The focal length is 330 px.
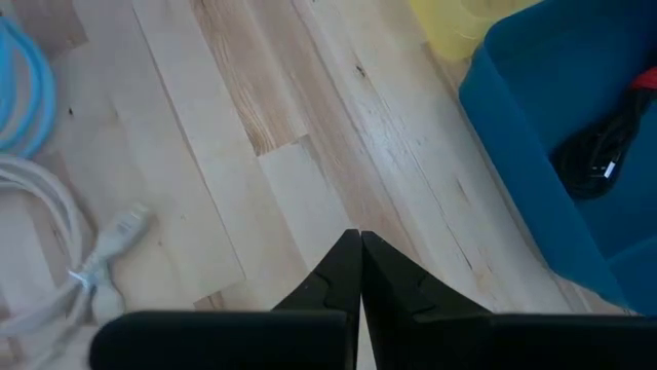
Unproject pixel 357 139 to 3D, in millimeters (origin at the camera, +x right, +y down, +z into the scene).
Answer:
(21, -38, 260)

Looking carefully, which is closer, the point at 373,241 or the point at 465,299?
the point at 465,299

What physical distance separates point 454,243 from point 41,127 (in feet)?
1.09

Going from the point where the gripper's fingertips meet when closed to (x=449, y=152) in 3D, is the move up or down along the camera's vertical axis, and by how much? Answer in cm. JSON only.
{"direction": "up", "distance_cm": 4.6}

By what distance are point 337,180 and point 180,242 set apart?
128 mm

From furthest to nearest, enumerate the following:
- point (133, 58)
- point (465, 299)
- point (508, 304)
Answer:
point (133, 58)
point (508, 304)
point (465, 299)

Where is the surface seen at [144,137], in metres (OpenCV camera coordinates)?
(-0.146, -0.040, 0.262)

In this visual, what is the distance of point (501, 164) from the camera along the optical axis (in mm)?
243

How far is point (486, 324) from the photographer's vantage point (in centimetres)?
3.7

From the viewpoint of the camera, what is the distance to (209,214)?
254mm

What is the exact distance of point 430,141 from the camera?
0.850 feet

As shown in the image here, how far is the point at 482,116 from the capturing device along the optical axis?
9.28 inches

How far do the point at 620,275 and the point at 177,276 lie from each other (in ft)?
1.07

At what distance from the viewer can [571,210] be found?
184 mm

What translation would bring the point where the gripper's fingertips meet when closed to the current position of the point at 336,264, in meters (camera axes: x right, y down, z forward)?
(-0.009, 0.000, -0.030)

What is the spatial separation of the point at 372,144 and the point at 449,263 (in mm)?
106

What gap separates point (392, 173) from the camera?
25.6 cm

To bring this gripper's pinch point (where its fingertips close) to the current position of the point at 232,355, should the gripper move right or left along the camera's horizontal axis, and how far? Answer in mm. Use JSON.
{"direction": "left", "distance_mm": 21}

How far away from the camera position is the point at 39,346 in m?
0.24

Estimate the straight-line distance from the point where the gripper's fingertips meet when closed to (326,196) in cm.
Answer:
14.7

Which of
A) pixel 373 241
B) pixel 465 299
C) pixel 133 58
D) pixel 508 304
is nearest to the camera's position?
pixel 465 299

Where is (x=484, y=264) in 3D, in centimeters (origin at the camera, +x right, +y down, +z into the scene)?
(11.4, 5.7, 24.8)

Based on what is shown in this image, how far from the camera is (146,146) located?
0.26m

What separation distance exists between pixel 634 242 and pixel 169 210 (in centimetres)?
35.0

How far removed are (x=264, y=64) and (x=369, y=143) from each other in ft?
0.35

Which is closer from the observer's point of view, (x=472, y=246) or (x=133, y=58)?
(x=472, y=246)
